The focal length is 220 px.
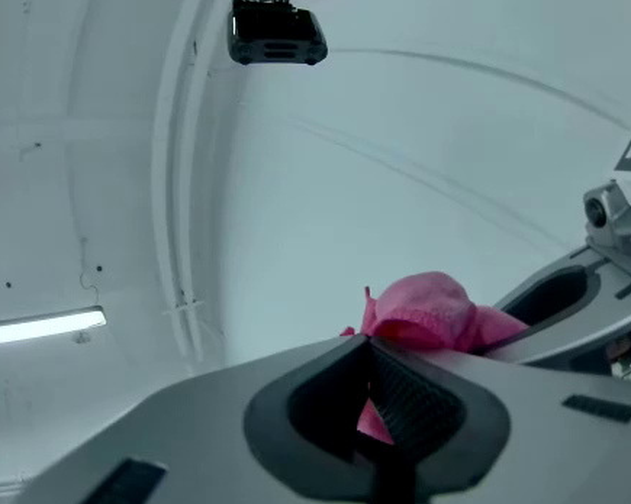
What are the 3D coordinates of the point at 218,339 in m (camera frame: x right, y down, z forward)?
(-1.197, 1.064, 2.586)

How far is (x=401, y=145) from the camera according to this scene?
0.52 meters

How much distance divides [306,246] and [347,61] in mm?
730

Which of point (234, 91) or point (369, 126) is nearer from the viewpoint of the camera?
point (369, 126)

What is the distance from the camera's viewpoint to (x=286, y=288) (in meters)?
1.15

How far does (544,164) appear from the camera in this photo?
270 millimetres

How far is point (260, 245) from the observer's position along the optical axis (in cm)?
128.5

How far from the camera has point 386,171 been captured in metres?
0.57

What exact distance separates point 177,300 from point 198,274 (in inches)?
20.51

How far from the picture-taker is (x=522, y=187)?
1.043 feet

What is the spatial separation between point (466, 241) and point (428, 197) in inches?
5.74

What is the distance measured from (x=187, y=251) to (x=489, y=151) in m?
1.92

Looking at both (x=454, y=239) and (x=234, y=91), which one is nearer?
(x=454, y=239)

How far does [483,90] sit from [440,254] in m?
0.42

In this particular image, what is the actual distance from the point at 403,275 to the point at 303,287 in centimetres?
53.1

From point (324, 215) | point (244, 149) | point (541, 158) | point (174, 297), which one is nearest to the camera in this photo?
point (541, 158)

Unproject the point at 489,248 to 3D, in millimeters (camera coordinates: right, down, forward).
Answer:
(391, -1, 401)

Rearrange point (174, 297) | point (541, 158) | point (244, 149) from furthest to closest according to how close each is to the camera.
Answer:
point (174, 297), point (244, 149), point (541, 158)

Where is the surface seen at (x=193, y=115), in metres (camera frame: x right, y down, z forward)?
(-0.760, -0.788, 1.126)

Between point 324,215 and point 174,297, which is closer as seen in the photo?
point 324,215

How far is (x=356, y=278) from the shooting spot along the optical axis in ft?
2.48

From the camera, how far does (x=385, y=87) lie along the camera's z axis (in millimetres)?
509

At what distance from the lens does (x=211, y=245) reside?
2119 millimetres
